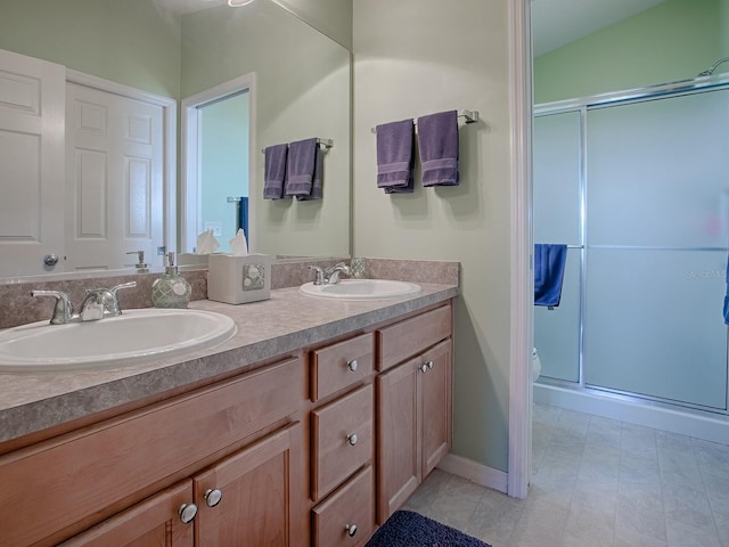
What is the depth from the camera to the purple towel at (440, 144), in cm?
173.3
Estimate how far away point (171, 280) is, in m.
1.216
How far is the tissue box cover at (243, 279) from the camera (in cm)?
136.2
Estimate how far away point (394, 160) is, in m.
1.878
